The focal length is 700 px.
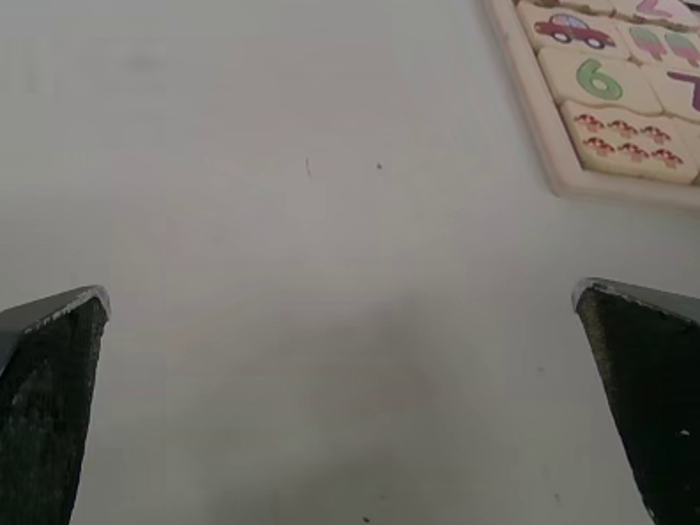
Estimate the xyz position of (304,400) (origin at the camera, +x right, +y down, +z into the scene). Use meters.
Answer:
(-0.009, 0.026, 0.132)

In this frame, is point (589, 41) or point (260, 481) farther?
point (589, 41)

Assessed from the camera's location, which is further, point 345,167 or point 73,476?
point 345,167

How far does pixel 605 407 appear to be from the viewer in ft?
0.466

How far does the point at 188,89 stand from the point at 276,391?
88mm

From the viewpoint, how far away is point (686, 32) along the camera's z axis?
0.874ft

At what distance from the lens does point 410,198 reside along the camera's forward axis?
0.571ft

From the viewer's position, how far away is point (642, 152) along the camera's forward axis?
20.6 cm

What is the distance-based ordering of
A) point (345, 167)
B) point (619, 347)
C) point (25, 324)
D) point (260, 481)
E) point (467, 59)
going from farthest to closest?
point (467, 59), point (345, 167), point (260, 481), point (619, 347), point (25, 324)

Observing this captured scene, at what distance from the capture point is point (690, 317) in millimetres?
81

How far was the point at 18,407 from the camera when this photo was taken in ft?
0.220

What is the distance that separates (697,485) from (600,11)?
21.8 cm

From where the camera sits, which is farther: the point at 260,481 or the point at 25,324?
the point at 260,481

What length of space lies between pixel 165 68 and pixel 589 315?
0.127m

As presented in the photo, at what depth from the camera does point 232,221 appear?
6.03 inches

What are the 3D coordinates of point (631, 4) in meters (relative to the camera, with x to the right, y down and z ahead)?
(0.106, -0.098, 0.271)

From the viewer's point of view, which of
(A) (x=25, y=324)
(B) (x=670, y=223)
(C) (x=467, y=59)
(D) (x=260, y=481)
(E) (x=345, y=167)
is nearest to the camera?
(A) (x=25, y=324)

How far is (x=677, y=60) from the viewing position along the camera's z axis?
0.812 ft

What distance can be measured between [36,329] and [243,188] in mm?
91

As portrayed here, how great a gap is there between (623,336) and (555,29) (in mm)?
174

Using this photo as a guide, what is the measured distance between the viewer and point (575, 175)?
0.196 meters

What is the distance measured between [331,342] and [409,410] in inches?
0.79

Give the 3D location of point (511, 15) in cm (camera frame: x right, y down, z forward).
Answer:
(5.5, -8.5, 24.2)
